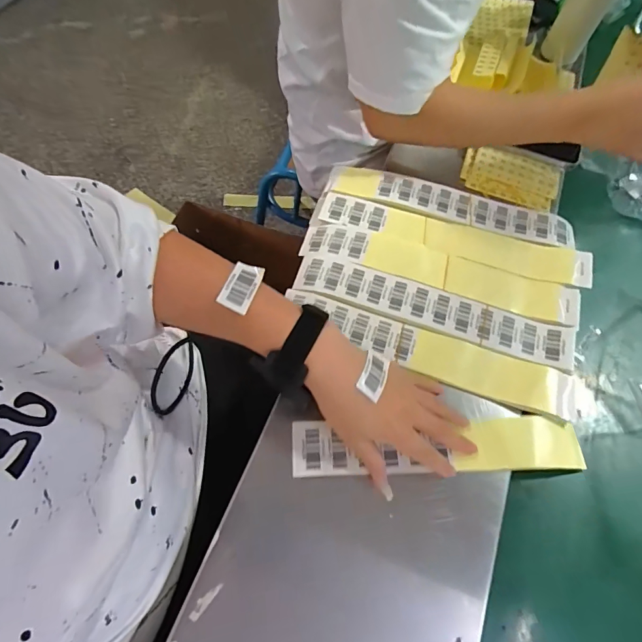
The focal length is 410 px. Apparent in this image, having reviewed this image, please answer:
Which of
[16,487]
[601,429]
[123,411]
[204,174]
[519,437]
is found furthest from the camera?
[204,174]

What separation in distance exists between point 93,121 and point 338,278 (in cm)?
169.7

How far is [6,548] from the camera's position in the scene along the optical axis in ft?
0.731

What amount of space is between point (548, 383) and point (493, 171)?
0.979ft

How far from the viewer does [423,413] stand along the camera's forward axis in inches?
15.10

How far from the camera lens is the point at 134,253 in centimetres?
31.4

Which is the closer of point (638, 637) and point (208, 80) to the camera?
point (638, 637)

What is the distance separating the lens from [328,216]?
51.1 cm

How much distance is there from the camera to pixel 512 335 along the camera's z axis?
17.70 inches

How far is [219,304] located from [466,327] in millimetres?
272

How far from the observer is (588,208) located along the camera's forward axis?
574 mm

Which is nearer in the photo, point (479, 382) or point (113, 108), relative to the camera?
point (479, 382)

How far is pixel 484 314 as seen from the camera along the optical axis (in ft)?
1.501

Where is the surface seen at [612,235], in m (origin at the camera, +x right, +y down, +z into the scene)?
(0.407, -0.119, 0.568)

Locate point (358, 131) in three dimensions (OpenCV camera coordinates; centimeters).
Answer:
(5.8, -29.5, 63.1)

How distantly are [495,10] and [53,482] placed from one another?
0.948 meters

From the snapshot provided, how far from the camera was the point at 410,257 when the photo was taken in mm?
481

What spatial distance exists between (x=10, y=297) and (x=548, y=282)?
19.87 inches

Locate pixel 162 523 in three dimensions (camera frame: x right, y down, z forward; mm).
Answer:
(-143, 183, 366)

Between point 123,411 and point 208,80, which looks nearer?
point 123,411

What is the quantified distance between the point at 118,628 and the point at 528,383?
0.441 m

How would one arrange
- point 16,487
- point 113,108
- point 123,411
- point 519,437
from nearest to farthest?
point 16,487
point 123,411
point 519,437
point 113,108

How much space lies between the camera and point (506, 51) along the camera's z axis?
630 millimetres
